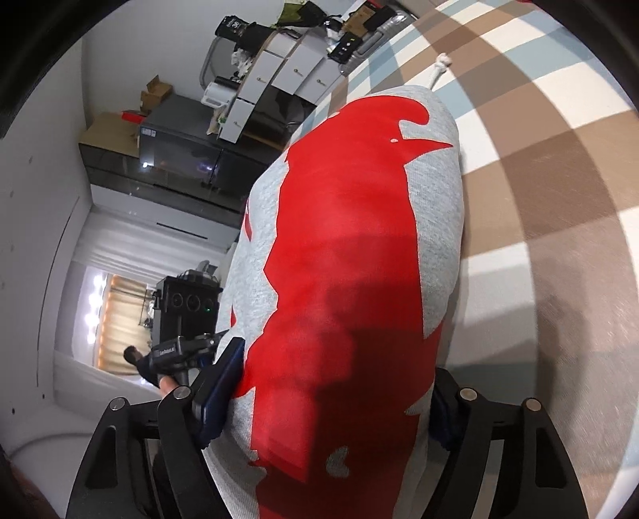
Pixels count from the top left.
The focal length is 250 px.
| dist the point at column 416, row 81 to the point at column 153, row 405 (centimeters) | 37.6 |
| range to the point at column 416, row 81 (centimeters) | 22.2 |
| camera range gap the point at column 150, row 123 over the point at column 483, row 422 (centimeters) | 117.2 |
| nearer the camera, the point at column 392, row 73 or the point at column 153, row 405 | point at column 153, row 405 |
